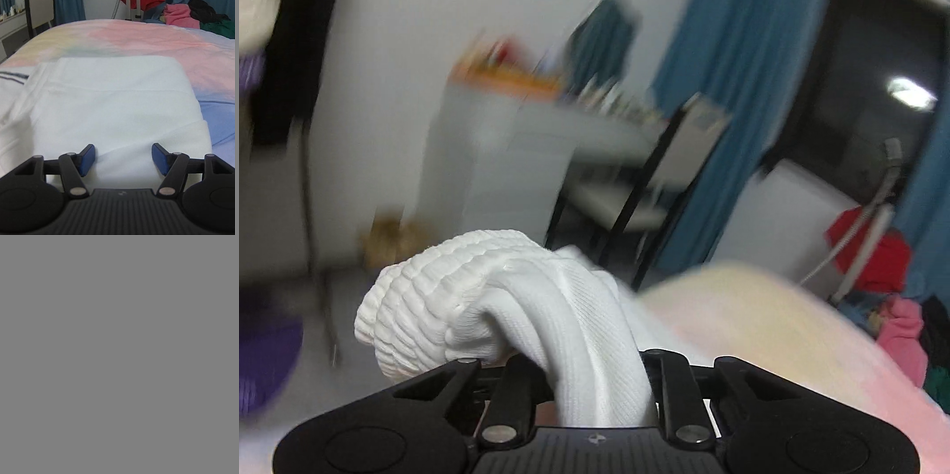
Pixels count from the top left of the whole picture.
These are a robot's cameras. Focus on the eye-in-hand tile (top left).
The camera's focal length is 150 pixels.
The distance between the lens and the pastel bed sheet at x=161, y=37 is 42.1 cm.
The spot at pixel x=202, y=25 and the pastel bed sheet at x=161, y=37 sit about 89.6 cm from each other.
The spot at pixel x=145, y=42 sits 40.3 cm from the camera.
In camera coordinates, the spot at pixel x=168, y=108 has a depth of 15.3 cm.
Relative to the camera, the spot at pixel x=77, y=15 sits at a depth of 149.9 cm.
